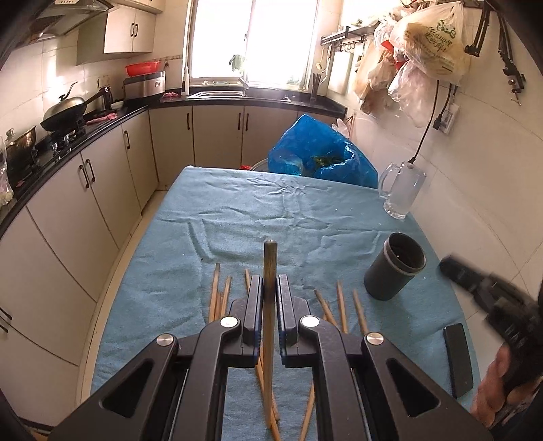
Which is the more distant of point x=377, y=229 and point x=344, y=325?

That would be point x=377, y=229.

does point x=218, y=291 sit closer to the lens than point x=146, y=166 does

yes

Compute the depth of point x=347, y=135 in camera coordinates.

It's 113.5 centimetres away.

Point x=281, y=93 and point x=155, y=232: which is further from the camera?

Point x=281, y=93.

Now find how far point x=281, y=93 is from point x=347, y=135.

It comes to 62.8 centimetres.

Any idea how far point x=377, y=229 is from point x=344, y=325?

I'd say 28.4 centimetres.

